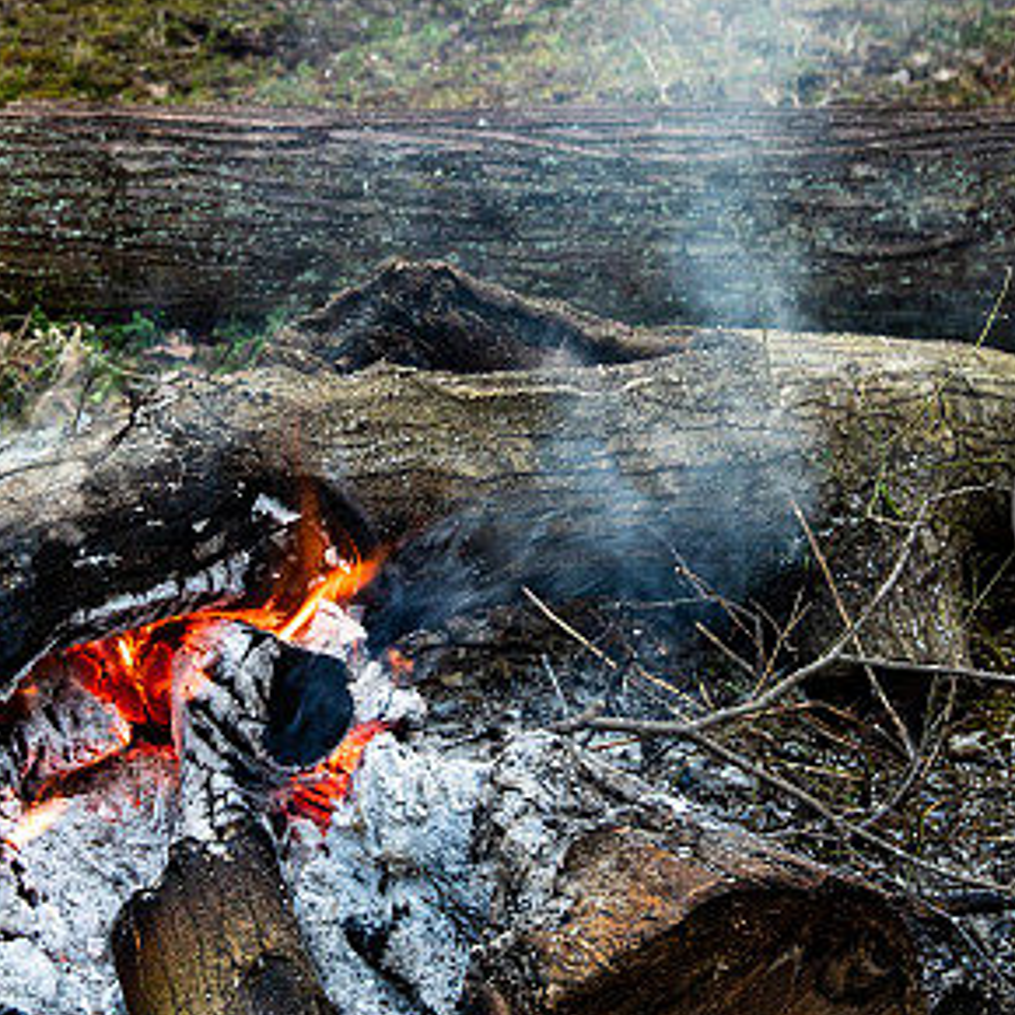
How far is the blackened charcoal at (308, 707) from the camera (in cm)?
298.2
